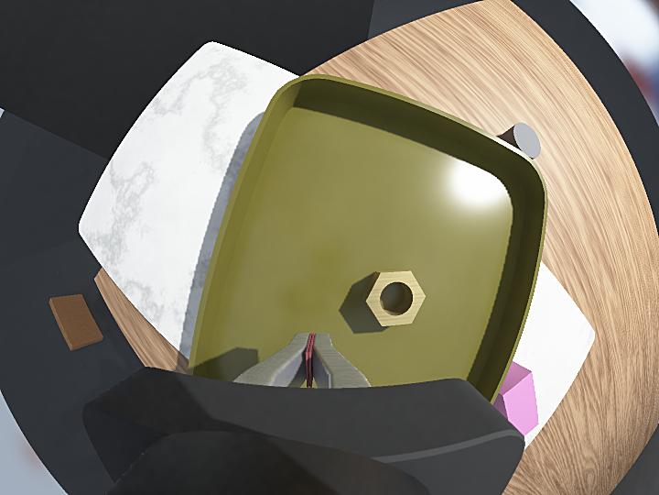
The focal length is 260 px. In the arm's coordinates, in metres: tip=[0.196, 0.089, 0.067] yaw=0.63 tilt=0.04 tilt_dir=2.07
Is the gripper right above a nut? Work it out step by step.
Nut: at (406, 305)
Where the gripper would land: (317, 322)
Offset right in the picture ≈ 0.066 m
Offset up in the picture ≈ 0.015 m
Picture right, in the arm's axes = (cos(yaw), sin(yaw)) = (cos(0.63), sin(0.63)) = (0.808, 0.589)
Picture up, in the arm's axes = (-sin(yaw), cos(yaw)) = (-0.589, 0.808)
Move = offset right × picture right + offset up × picture up = 0.066 × (0.808, 0.589) + 0.015 × (-0.589, 0.808) = (0.044, 0.051) m
Goal = tip + move = (0.196, 0.089) + (0.044, 0.051) = (0.240, 0.140) m
Distance to move = √(0.044² + 0.051²) = 0.067 m
Lined up (within 0.02 m)? 0.067 ≥ 0.02, so no
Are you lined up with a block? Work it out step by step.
Block: at (518, 399)
Where the gripper would land: (317, 322)
Offset right in the picture ≈ 0.182 m
Offset up in the picture ≈ -0.082 m
Picture right, in the arm's axes = (cos(yaw), sin(yaw)) = (cos(0.63), sin(0.63)) = (0.808, 0.589)
Picture up, in the arm's axes = (-sin(yaw), cos(yaw)) = (-0.589, 0.808)
Move = offset right × picture right + offset up × picture up = 0.182 × (0.808, 0.589) + (-0.082) × (-0.589, 0.808) = (0.195, 0.041) m
Goal = tip + move = (0.196, 0.089) + (0.195, 0.041) = (0.391, 0.130) m
Distance to move = √(0.195² + 0.041²) = 0.199 m
Lined up (within 0.02 m)? 0.199 ≥ 0.02, so no
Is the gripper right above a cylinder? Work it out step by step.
Cylinder: at (523, 139)
Where the gripper would land: (317, 322)
Offset right in the picture ≈ 0.194 m
Offset up in the picture ≈ 0.161 m
Picture right, in the arm's axes = (cos(yaw), sin(yaw)) = (cos(0.63), sin(0.63)) = (0.808, 0.589)
Picture up, in the arm's axes = (-sin(yaw), cos(yaw)) = (-0.589, 0.808)
Move = offset right × picture right + offset up × picture up = 0.194 × (0.808, 0.589) + 0.161 × (-0.589, 0.808) = (0.062, 0.244) m
Goal = tip + move = (0.196, 0.089) + (0.062, 0.244) = (0.258, 0.333) m
Distance to move = √(0.062² + 0.244²) = 0.252 m
Lined up (within 0.02 m)? 0.252 ≥ 0.02, so no
